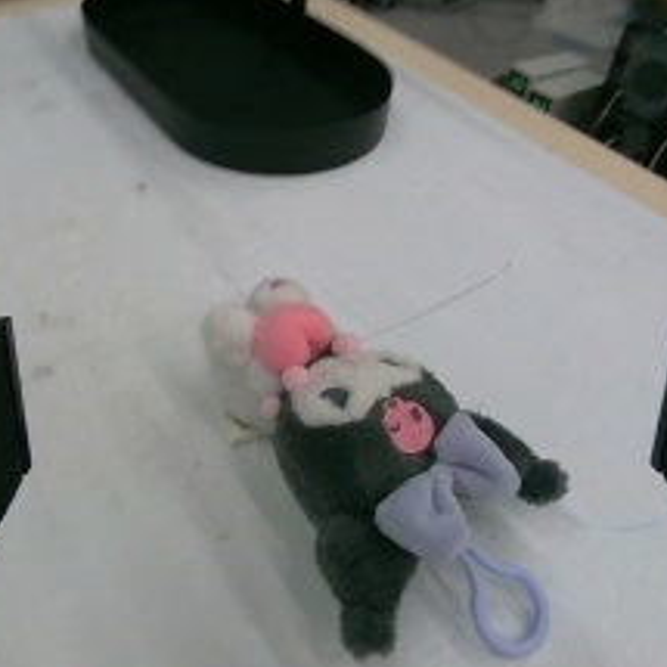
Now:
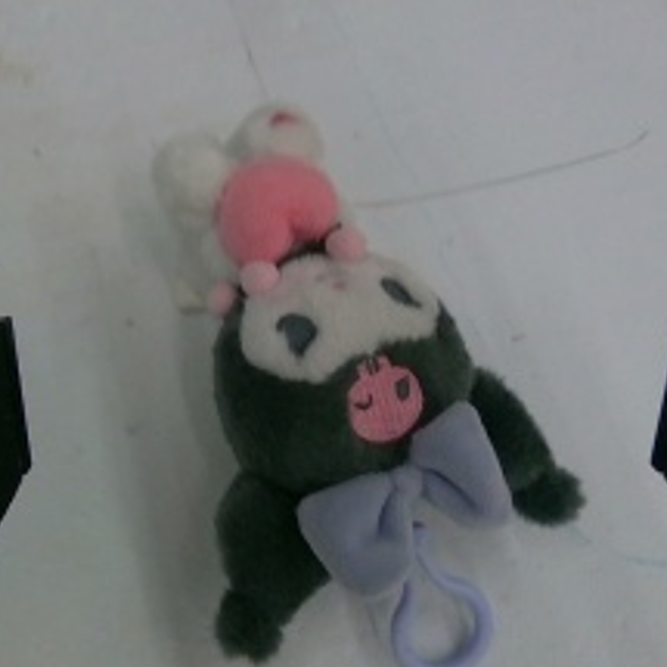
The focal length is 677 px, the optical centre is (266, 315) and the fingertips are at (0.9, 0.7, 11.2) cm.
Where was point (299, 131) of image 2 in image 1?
[291, 288]
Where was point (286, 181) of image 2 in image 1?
[296, 313]
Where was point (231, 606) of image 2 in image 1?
[349, 614]
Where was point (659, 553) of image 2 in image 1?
[641, 519]
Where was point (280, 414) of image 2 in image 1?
[343, 449]
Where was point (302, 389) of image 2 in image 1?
[352, 426]
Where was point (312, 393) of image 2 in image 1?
[360, 426]
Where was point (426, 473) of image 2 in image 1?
[452, 465]
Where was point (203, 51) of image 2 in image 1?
[191, 280]
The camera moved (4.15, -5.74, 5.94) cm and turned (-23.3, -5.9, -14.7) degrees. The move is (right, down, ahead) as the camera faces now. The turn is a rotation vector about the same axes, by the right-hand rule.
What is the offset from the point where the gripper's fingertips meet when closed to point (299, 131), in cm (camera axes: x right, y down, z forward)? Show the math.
In image 1: (291, 288)
Lens distortion: small
With the camera's turn undone = (291, 288) rotated by (23.3, 5.9, 14.7) degrees = (413, 10)
Parallax in y = 10 - 131 = -121 px
Pixels from centre = 10 - 315 = -305 px
Depth = (focal length × move down - pixels from centre × move ahead) / parallax = (677 × (-5.74) - (-305) × 5.94) / (-121) = (-3885.98 - (-1811.7)) / (-121) = -2074.28 / (-121) = 17.1 cm
Right of the camera = (x - centre x) × depth / focal length = (299 - 266) × 17.1 / 677 = 0.8 cm
Down from the camera = (y - centre y) × depth / focal length = (131 - 315) × 17.1 / 677 = -4.6 cm
From the fingertips = (right, down, depth) - fingertips = (0.8, -4.6, 17.1) - (0.9, 0.7, 11.2) = (-0.1, -5.3, 5.9) cm
Would closing now pinch that exact spot? no
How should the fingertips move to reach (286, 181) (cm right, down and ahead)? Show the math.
In image 1: (296, 313)
Lens distortion: small
With the camera's turn undone = (296, 313) rotated by (23.3, 5.9, 14.7) degrees = (410, 41)
Parallax in y = 41 - 181 = -140 px
Pixels from centre = 41 - 315 = -274 px
Depth = (focal length × move down - pixels from centre × move ahead) / parallax = (677 × (-5.74) - (-274) × 5.94) / (-140) = (-3885.98 - (-1627.56)) / (-140) = -2258.42 / (-140) = 16.1 cm
Right of the camera = (x - centre x) × depth / focal length = (286 - 266) × 16.1 / 677 = 0.5 cm
Down from the camera = (y - centre y) × depth / focal length = (181 - 315) × 16.1 / 677 = -3.2 cm
From the fingertips = (right, down, depth) - fingertips = (0.5, -3.2, 16.1) - (0.9, 0.7, 11.2) = (-0.4, -3.9, 4.9) cm
Would closing now pinch that exact spot? no
